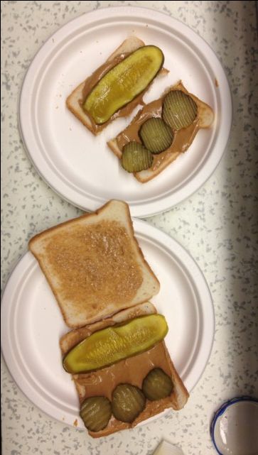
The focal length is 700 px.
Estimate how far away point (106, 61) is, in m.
0.747
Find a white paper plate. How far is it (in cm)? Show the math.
Position in the image: (90, 152)
Edges: (28, 150), (221, 66)
Size in the image = sqrt((221 - 28)^2 + (150 - 66)^2) = 210 px
Physical size ≈ 22.4 cm
Distance from the camera = focal length * physical size / size in the image = 700 * 22.4 / 210 = 74.7 cm
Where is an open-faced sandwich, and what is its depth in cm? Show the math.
Position in the image: (110, 319)
Edges: (82, 217), (136, 424)
Size in the image = sqrt((136 - 82)^2 + (424 - 217)^2) = 214 px
Physical size ≈ 22.2 cm
Distance from the camera = focal length * physical size / size in the image = 700 * 22.2 / 214 = 72.6 cm
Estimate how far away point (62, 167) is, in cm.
73.9
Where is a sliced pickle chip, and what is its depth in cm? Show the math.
Position in the image: (116, 343)
Edges: (63, 365), (165, 323)
Size in the image = sqrt((165 - 63)^2 + (365 - 323)^2) = 110 px
Physical size ≈ 11.3 cm
Distance from the camera = focal length * physical size / size in the image = 700 * 11.3 / 110 = 71.9 cm
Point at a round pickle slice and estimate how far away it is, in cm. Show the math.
Position in the image: (127, 402)
Edges: (125, 421), (129, 384)
Size in the image = sqrt((129 - 125)^2 + (421 - 384)^2) = 37 px
Physical size ≈ 3.8 cm
Distance from the camera = focal length * physical size / size in the image = 700 * 3.8 / 37 = 71.9 cm
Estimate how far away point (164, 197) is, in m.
0.719
